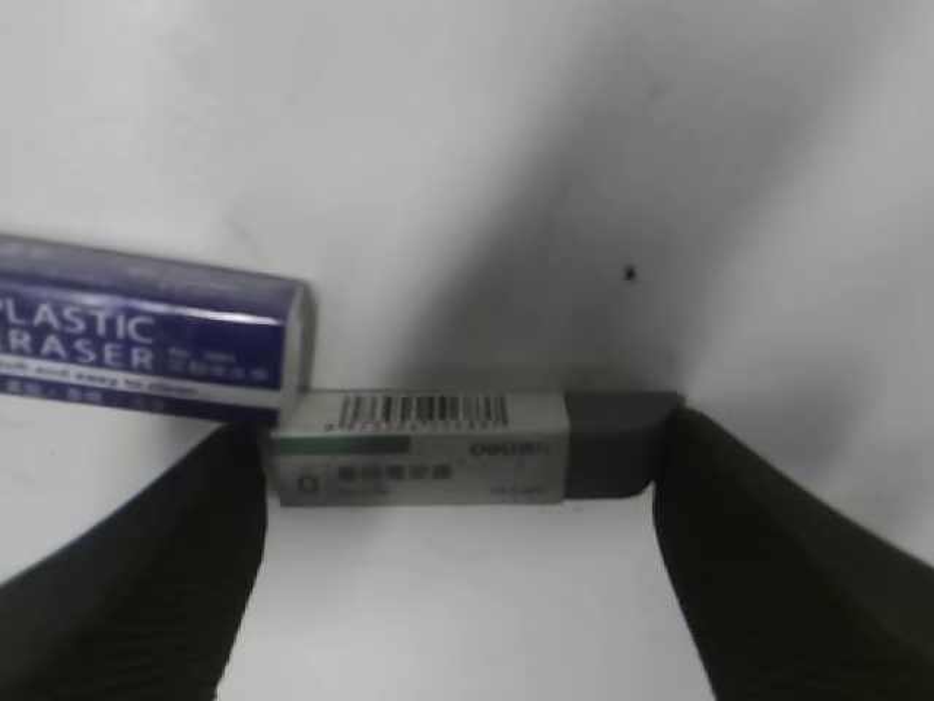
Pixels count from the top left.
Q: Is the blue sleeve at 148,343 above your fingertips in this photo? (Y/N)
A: Y.
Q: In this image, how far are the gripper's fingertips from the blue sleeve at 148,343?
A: 53 mm.
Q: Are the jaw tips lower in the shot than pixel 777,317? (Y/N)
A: Y.
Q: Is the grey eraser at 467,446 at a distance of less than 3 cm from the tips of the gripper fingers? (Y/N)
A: Y.
